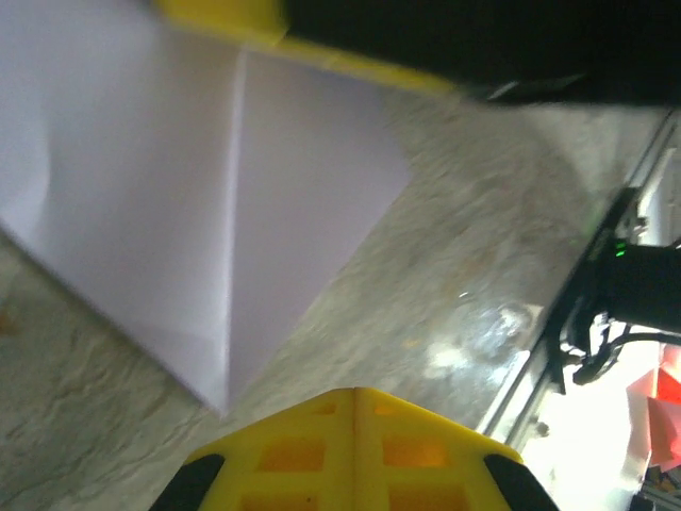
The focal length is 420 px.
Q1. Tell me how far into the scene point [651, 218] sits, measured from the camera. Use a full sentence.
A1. The camera depth at point [651, 218] is 18.3 inches.

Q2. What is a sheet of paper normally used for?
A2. A sheet of paper is normally used for writing, drawing or printing.

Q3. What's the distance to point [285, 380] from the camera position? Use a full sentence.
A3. The range from the camera to point [285, 380] is 4.7 inches.

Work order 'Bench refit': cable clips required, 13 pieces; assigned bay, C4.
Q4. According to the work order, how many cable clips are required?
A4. 13 pieces

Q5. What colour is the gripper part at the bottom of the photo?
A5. The gripper part at the bottom of the photo is yellow.

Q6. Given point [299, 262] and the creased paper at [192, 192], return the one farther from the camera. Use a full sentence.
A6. Between point [299, 262] and the creased paper at [192, 192], the one lying at greater depth is point [299, 262].

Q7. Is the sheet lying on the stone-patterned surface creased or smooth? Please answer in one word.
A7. Creased

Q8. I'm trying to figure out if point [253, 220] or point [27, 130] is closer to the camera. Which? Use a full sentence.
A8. Weighing point [253, 220] against point [27, 130] for camera distance, the nearer is point [27, 130].

